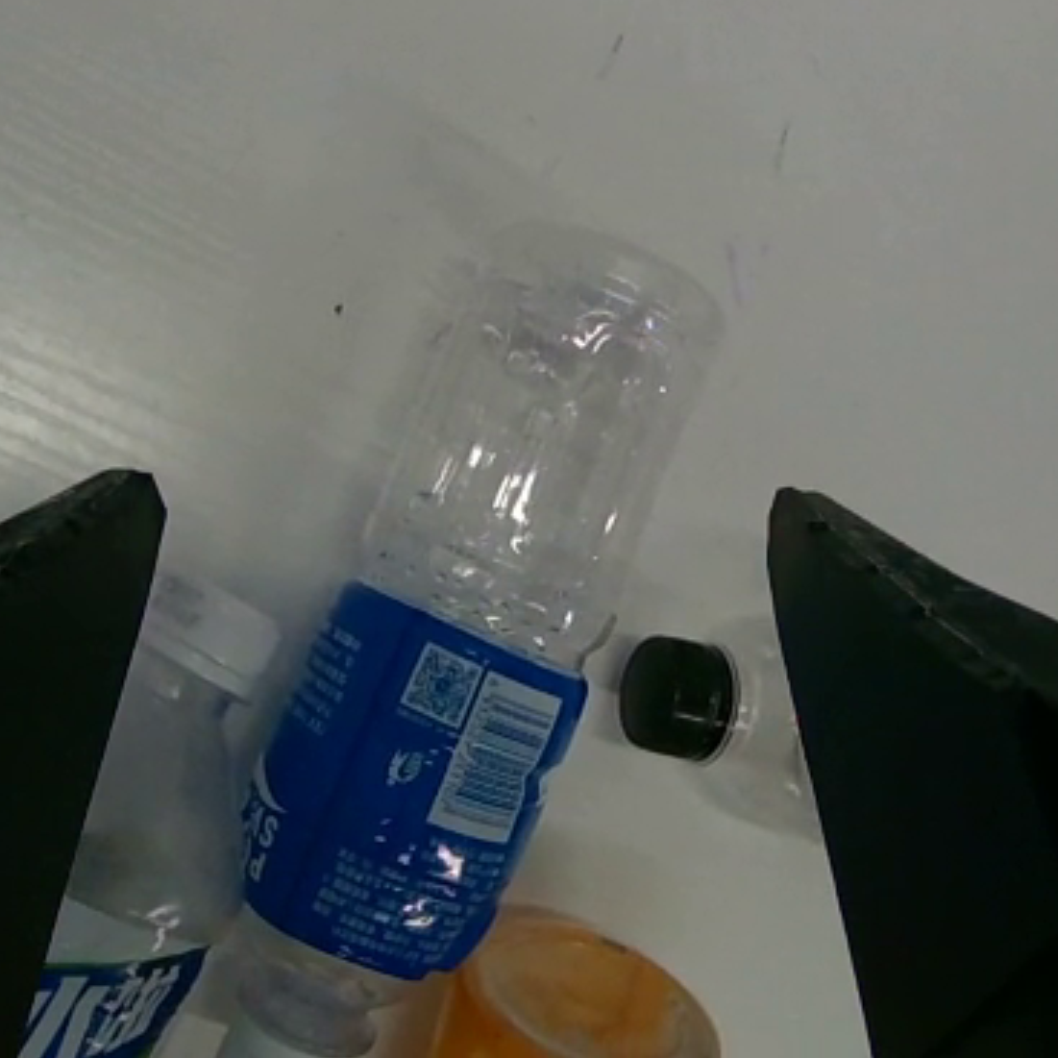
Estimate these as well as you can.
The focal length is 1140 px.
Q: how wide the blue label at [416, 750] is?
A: 5.8 cm
